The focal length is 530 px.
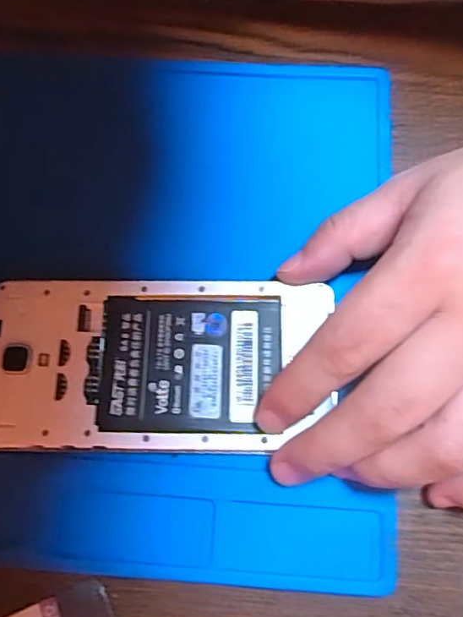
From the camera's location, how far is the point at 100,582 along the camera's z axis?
0.201 m

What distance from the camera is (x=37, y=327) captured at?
218mm

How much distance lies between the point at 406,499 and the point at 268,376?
72 millimetres

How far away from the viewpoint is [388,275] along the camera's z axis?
0.176 metres

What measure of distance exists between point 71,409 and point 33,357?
2.7cm

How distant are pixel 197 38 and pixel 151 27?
2.8cm

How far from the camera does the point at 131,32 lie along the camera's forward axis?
0.288 m

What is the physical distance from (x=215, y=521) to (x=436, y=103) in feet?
0.700

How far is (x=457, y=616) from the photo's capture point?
0.637 feet

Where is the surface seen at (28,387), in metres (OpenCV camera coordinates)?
(-0.081, 0.032, 0.211)

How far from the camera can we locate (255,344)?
0.219 metres

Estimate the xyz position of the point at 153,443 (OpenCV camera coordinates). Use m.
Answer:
(-0.030, 0.053, 0.205)

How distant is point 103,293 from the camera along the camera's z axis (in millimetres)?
222

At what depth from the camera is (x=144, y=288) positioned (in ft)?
0.731

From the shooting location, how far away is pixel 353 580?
19.6 cm

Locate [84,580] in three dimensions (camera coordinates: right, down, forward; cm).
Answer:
(-5.7, 10.6, 20.2)
